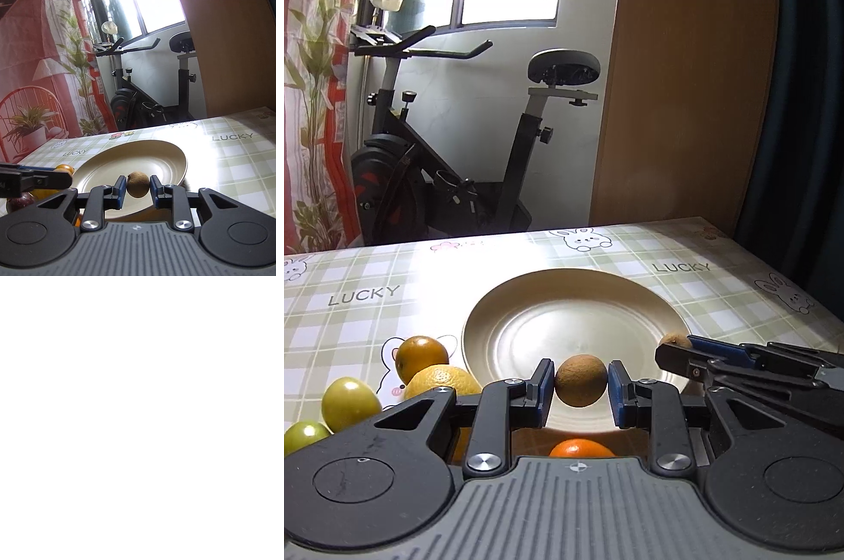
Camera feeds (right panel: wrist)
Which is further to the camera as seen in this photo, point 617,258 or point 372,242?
point 372,242

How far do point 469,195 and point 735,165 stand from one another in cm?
65.6

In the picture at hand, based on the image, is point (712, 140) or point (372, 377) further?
point (712, 140)

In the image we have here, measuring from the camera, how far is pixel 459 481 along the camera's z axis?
0.06 m

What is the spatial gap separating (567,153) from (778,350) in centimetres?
118.8

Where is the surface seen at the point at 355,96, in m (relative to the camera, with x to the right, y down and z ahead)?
(-0.937, -0.822, 1.050)

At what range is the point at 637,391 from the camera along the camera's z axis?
110mm

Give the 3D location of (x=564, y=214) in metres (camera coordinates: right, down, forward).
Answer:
(0.000, -0.282, 1.374)

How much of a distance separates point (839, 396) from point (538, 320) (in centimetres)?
25.9

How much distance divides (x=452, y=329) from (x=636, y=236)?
1.085 ft

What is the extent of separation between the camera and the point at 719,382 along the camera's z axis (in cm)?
15.1

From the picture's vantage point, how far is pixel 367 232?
44.53 inches

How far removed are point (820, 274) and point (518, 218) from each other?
3.013ft

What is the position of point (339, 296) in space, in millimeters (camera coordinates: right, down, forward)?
(-270, 17, 320)

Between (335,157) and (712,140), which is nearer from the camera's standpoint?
(712,140)

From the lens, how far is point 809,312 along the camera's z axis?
14.22 inches

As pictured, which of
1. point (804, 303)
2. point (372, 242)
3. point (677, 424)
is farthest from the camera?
point (372, 242)

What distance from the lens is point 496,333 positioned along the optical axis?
27.9 centimetres

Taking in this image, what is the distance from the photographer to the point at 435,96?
1.13 meters

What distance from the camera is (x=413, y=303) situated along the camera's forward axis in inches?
12.79

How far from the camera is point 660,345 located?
21.5cm

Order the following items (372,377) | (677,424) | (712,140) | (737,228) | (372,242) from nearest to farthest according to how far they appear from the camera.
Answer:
1. (677,424)
2. (372,377)
3. (712,140)
4. (737,228)
5. (372,242)

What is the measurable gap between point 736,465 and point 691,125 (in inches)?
24.66
